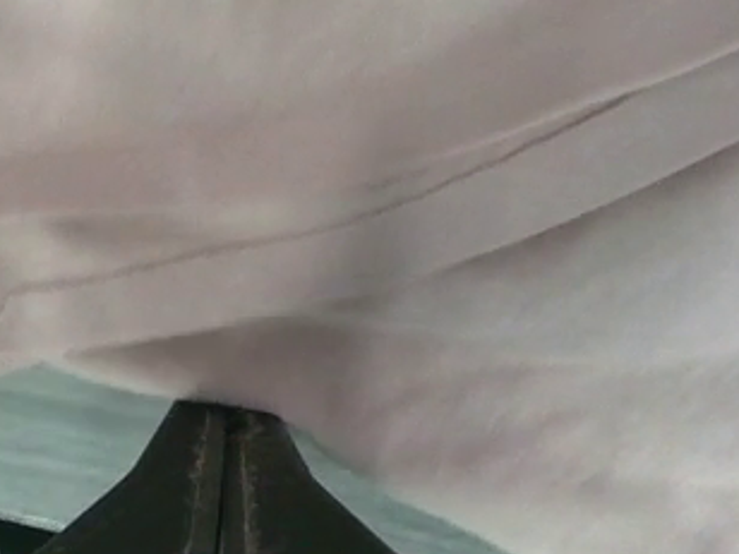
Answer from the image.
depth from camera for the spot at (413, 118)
108 millimetres.
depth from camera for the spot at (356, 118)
109 millimetres.
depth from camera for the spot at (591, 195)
106 millimetres.
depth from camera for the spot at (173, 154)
112 millimetres.
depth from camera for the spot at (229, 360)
131 millimetres.
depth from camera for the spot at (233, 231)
115 millimetres.
